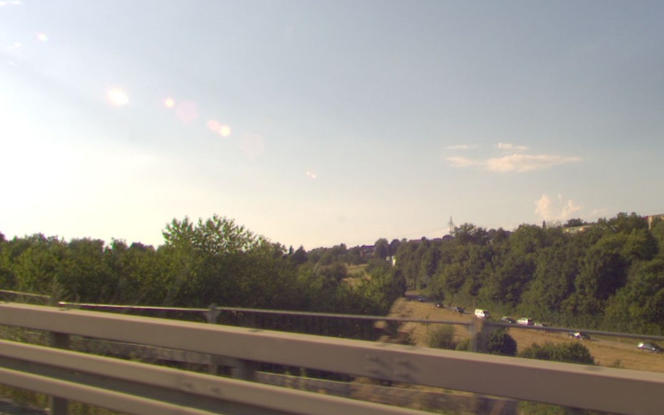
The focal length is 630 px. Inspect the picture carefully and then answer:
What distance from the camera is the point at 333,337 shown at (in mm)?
41833

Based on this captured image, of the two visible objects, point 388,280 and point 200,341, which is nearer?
point 200,341

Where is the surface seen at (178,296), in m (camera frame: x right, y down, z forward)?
(-9.53, 5.41, 40.64)

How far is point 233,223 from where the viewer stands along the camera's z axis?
158ft

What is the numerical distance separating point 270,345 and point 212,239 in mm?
10657

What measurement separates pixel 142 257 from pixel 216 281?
481 centimetres

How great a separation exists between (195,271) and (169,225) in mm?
7074

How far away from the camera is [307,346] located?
41.6 m

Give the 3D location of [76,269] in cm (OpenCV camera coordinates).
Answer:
(-1403, 336, 3666)

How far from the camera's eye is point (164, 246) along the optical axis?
45.8 m

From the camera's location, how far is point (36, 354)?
883 centimetres

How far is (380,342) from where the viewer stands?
42.2 metres

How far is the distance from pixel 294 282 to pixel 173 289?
9598mm

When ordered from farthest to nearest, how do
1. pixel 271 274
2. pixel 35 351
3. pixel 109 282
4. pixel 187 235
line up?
pixel 271 274, pixel 187 235, pixel 109 282, pixel 35 351

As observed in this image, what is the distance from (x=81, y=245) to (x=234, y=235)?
1098 centimetres

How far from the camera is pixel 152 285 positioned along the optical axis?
138 ft

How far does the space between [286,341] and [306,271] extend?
32.5 ft

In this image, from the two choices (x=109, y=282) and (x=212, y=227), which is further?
(x=212, y=227)

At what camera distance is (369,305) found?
4510 cm

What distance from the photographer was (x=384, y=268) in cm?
4697

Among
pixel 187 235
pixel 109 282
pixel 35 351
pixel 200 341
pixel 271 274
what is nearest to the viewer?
pixel 35 351

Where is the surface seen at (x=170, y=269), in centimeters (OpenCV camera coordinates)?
(-1102, 415, 4465)

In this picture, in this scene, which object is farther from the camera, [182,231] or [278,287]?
[182,231]
